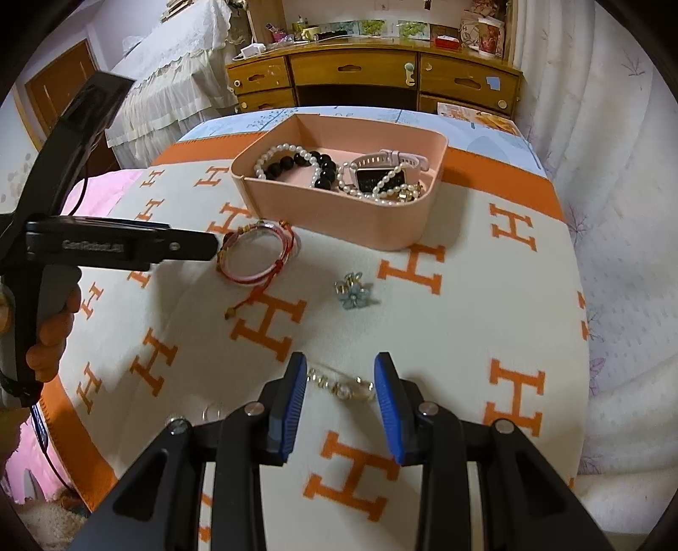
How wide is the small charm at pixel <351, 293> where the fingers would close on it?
About 1.8 centimetres

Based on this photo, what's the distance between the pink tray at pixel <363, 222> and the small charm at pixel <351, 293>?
About 4.9 centimetres

